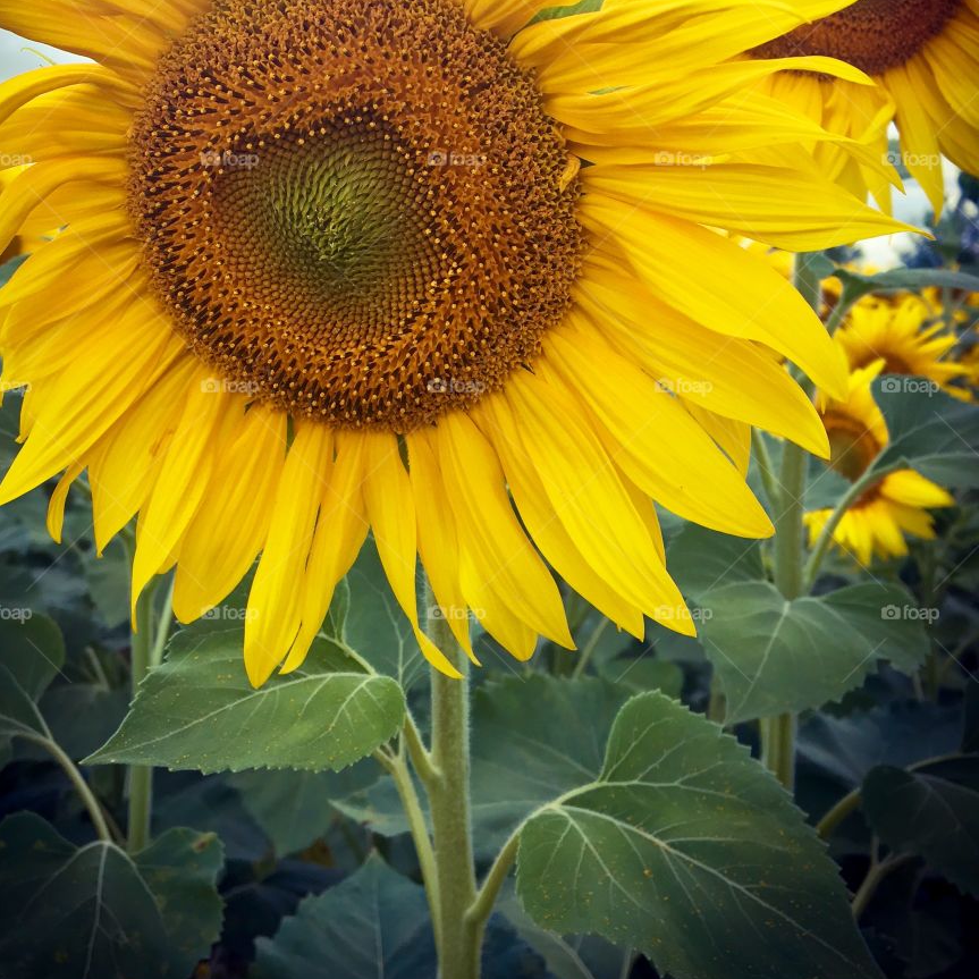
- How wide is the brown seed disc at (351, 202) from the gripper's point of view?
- It measures about 5.1 inches.
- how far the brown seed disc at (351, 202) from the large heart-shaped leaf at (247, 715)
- I'd say 6.1 inches.
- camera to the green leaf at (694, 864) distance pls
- Roughly 15.0 inches.
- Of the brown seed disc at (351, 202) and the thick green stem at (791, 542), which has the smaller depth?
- The brown seed disc, it seems.
